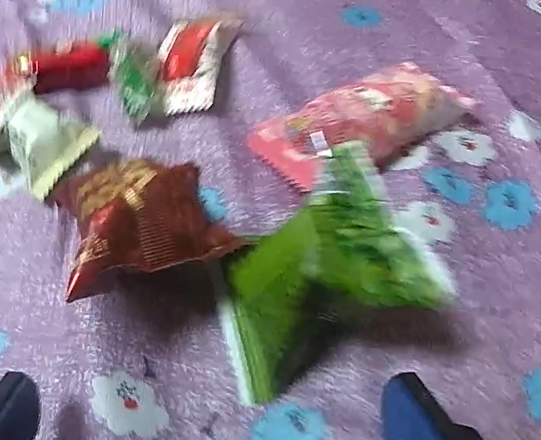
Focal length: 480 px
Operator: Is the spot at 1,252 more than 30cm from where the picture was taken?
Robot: No
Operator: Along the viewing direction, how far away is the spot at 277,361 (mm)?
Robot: That's 120mm.
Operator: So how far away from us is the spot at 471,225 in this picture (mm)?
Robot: Close to 157mm.
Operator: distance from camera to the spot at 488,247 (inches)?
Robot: The spot at 488,247 sits about 6.0in away.
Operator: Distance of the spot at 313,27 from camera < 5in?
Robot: No
